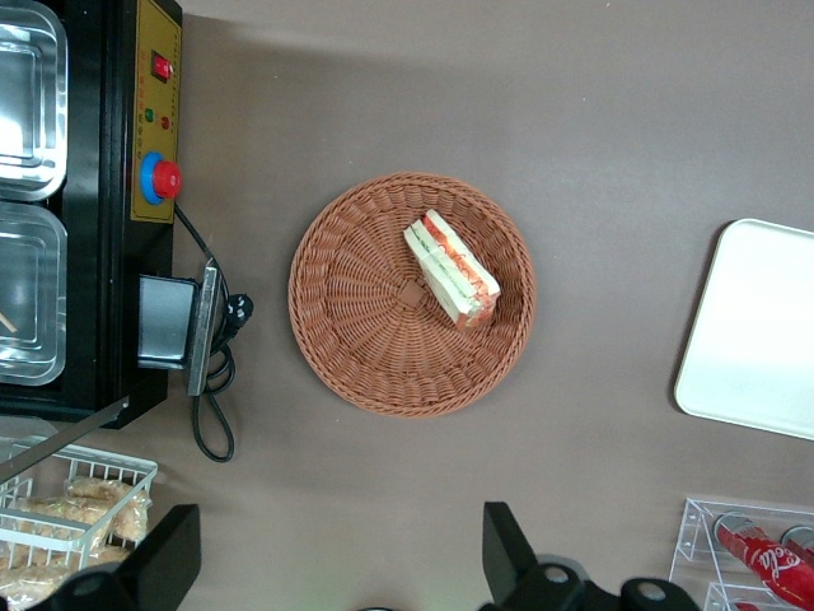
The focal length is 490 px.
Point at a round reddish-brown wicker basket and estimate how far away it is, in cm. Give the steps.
Pixel: (345, 307)
Opposite edges: (288, 295), (536, 295)
Span in the image = 536 − 288 = 248 px
True span ≈ 29.4 cm
Depth = focal length × true span / span in the image = 490 × 29.4 / 248 = 58.1 cm
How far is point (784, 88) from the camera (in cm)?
60.3
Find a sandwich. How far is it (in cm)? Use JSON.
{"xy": [452, 270], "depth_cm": 53.4}
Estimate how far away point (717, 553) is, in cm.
68.5
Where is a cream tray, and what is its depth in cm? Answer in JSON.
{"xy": [763, 331], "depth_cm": 64.2}
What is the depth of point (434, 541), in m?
0.683
